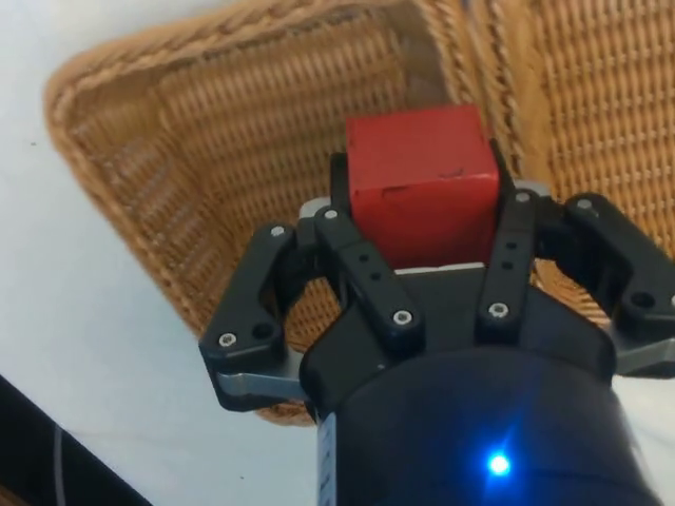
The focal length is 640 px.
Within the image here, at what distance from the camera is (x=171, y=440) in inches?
24.05

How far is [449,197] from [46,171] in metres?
0.301

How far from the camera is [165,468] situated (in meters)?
0.650

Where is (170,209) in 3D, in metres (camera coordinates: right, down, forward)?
(-0.097, -0.032, 0.367)

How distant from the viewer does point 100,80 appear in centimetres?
28.3

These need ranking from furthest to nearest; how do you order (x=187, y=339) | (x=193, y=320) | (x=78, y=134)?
1. (x=187, y=339)
2. (x=193, y=320)
3. (x=78, y=134)

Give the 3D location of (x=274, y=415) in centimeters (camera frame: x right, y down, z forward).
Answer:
(-4.6, 10.8, 46.0)

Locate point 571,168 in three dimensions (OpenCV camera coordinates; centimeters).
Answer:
(13.4, -5.6, 37.2)

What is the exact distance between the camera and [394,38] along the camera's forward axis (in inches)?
12.69

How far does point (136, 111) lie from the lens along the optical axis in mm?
338

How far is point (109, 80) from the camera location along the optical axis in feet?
0.932

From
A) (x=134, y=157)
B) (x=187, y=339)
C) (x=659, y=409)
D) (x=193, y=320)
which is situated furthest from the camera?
(x=659, y=409)

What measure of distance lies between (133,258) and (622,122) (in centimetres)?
31.9

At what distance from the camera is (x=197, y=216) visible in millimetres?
387

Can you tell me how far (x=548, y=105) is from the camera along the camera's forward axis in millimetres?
345

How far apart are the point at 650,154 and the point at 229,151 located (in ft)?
0.783

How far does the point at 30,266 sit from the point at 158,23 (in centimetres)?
21.5

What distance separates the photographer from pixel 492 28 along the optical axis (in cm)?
26.6

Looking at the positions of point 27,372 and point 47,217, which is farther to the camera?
point 27,372

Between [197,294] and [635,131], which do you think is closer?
[635,131]

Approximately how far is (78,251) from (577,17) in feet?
1.112

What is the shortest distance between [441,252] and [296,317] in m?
0.284

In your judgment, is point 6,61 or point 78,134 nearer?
point 78,134
